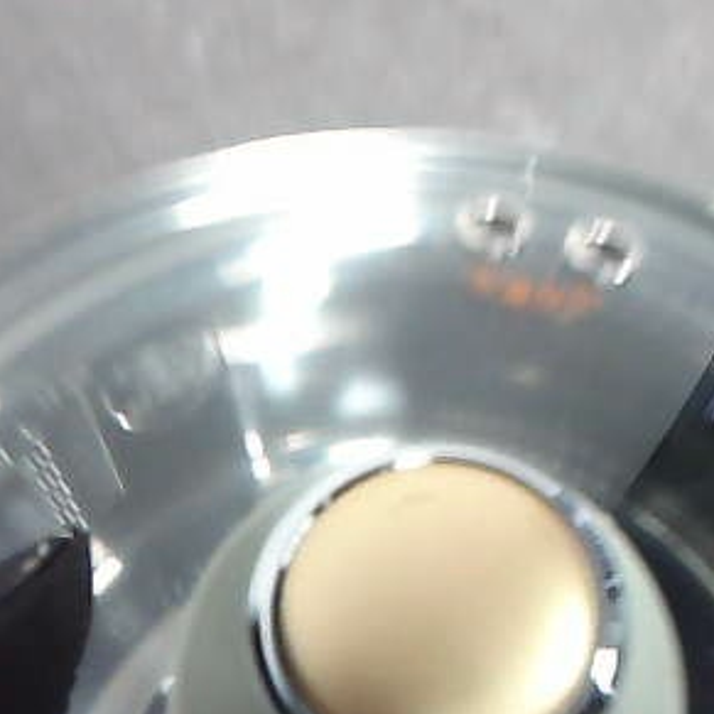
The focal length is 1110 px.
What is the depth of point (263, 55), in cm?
44.1
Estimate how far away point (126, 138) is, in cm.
41.4
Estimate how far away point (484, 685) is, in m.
0.128
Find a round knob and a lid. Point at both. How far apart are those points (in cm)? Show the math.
Round knob: at (437, 599), depth: about 13.4 cm
Lid: at (285, 312), depth: about 24.0 cm
Difference in the image plane: about 5.1 cm
Depth difference = 24.0 - 13.4 = 10.6 cm
Straight-line distance = sqrt(difference in the image plane^2 + depth difference^2) = sqrt(5.1^2 + 10.6^2) = 11.8 cm
